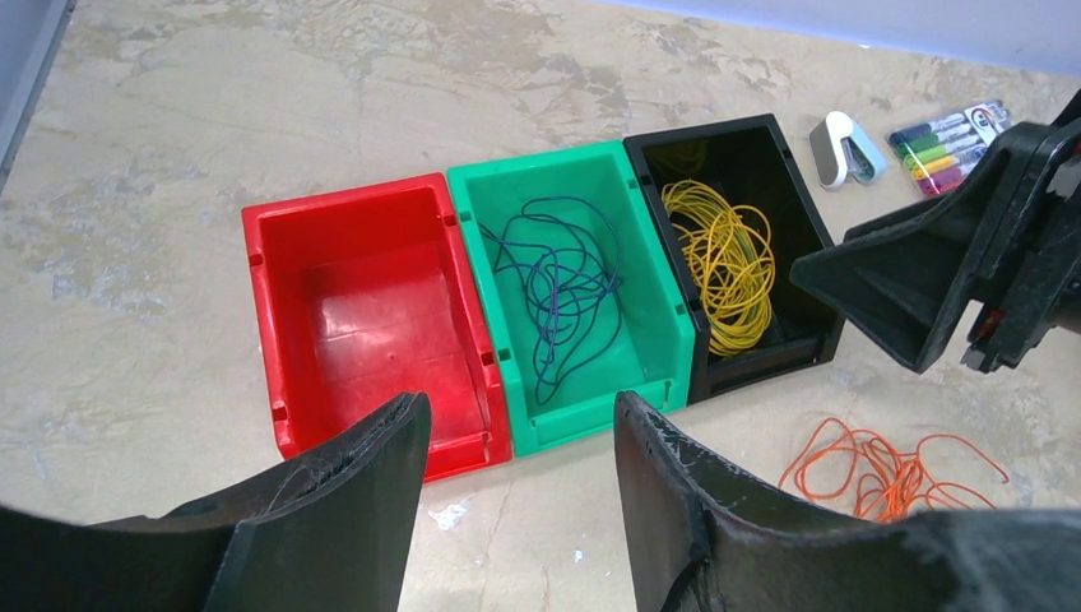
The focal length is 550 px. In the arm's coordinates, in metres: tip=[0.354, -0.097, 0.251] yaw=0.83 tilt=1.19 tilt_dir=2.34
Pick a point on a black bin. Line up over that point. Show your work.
Black bin: pixel (729, 153)
Where the gripper would land: (484, 467)
Offset right in the image ≈ 0.176 m
Offset up in the image ≈ 0.233 m
Image right, in the arm's axes = (cos(yaw), sin(yaw)) = (cos(0.83), sin(0.83)) = (0.675, 0.738)
Image up, in the arm's axes = (-sin(yaw), cos(yaw)) = (-0.738, 0.675)
Move = offset right × image right + offset up × image up = 0.176 × (0.675, 0.738) + 0.233 × (-0.738, 0.675) = (-0.053, 0.287) m
Target = tip + move = (0.354, -0.097) + (-0.053, 0.287) = (0.301, 0.190) m
Length of the move = √((-0.053)² + 0.287²) = 0.292 m
Lined up before the move (within 0.02 m)? 0.292 ≥ 0.02, so no
